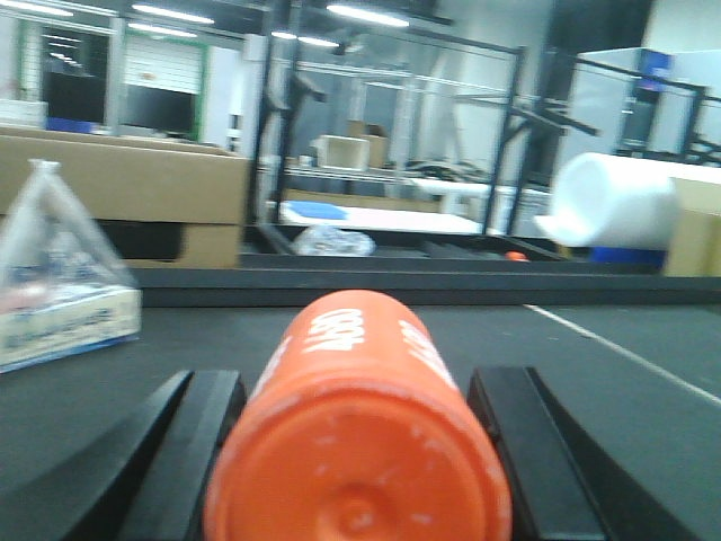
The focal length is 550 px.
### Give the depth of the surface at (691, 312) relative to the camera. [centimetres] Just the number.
147.7

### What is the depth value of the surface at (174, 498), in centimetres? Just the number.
8.1

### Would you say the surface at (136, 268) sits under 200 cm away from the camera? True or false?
True.

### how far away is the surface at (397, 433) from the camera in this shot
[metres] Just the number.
0.089

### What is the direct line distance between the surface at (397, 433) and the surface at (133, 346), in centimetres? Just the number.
88.9

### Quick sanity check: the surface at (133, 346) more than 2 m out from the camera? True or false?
False.

